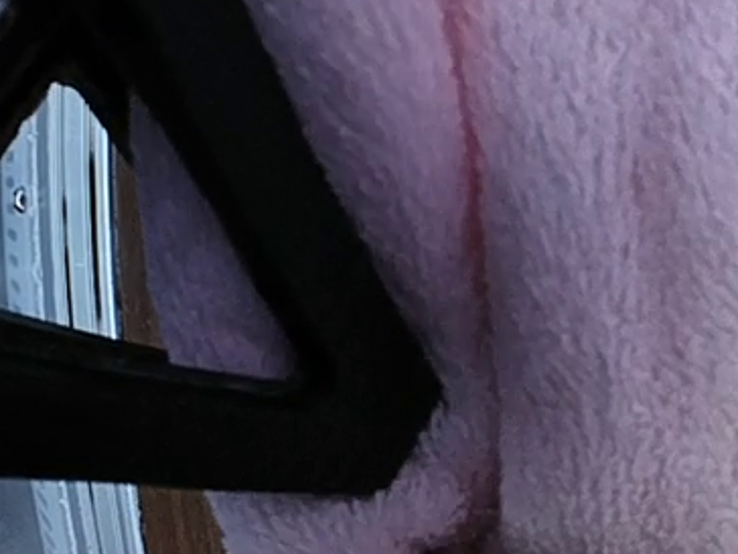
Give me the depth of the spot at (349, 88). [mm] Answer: 61 millimeters
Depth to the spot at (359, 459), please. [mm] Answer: 76 millimeters
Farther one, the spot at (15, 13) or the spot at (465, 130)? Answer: the spot at (465, 130)
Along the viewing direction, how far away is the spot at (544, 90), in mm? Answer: 63 millimeters
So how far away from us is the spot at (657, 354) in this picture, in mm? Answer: 62 millimeters
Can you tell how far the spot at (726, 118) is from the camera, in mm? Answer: 53 millimeters
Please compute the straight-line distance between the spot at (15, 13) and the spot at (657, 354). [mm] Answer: 63 millimeters
